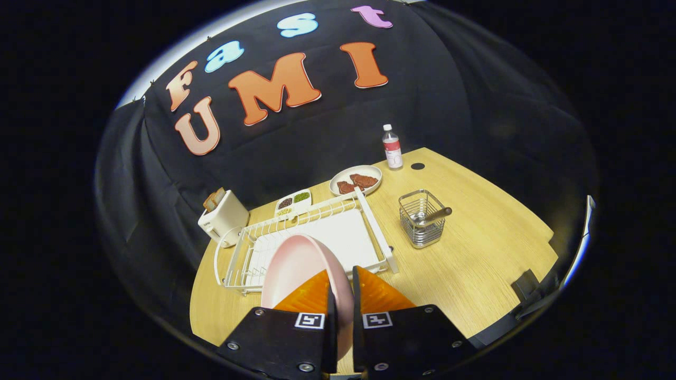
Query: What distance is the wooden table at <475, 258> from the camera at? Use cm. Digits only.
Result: 23.7
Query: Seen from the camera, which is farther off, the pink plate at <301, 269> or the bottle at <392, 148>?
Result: bottle
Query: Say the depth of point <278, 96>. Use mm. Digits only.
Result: 551
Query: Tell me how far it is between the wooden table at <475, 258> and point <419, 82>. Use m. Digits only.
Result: 0.833
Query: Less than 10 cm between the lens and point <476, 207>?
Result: nope
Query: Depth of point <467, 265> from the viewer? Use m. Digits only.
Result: 0.236
